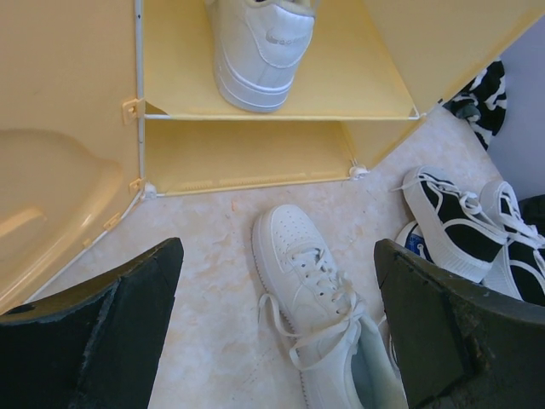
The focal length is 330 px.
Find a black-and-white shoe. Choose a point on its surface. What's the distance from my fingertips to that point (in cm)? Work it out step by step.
Where the fingertips would meet: at (278, 248), depth ≈ 14.9 cm
Black-and-white shoe: at (464, 240), depth ≈ 42.9 cm
Ahead = object depth - fingertip depth = 42.9 - 14.9 = 28.0 cm
Right of the fingertips ≈ 24.3 cm
Down from the fingertips ≈ 2.7 cm
Distance = √(ahead² + right² + down²) = √(28.0² + 24.3² + 2.7²) = 37.2 cm
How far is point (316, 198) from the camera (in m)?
0.519
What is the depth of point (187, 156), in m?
0.468
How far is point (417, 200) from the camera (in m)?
0.527
